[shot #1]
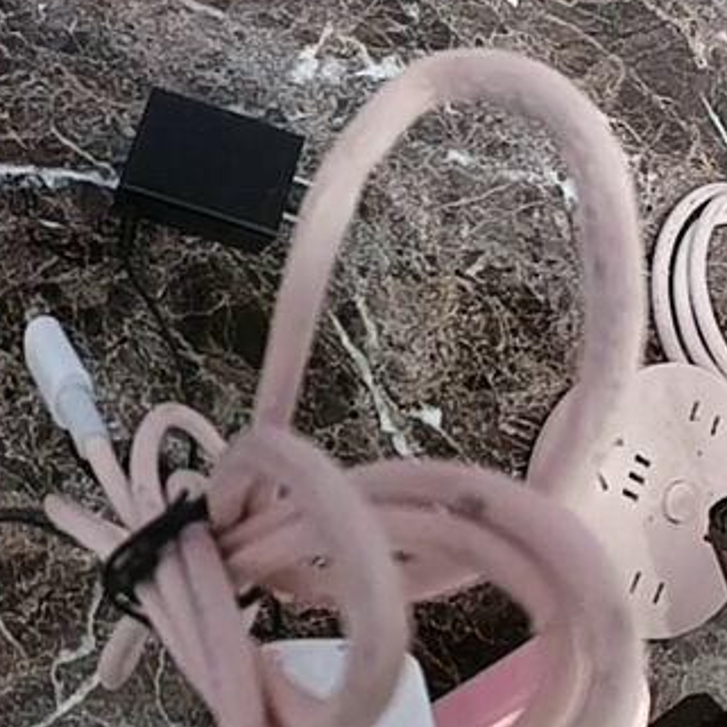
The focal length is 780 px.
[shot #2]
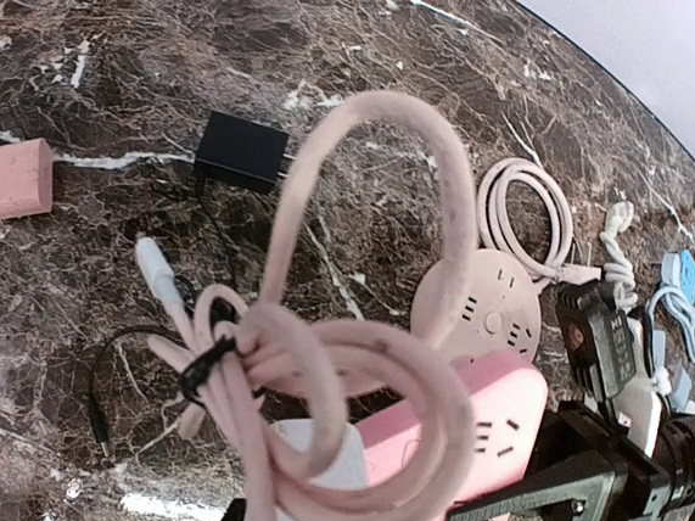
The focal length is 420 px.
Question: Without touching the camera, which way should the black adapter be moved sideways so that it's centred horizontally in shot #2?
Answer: right

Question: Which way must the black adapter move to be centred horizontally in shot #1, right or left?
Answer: right

